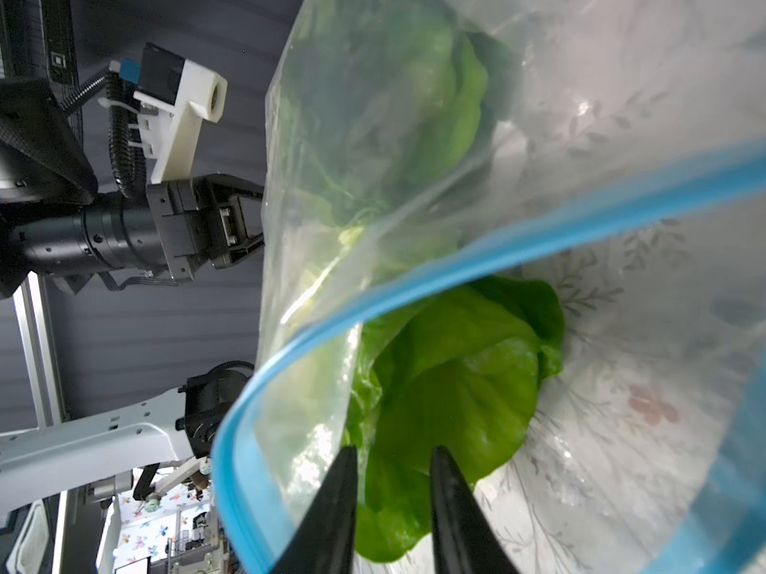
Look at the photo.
please estimate depth for the blue zip strip at pixel column 760, row 467
[mm]
It's about 91 mm away.

Which way is the blue zip strip at pixel column 760, row 467, left or right of the gripper jaws?
Confirmed: right.

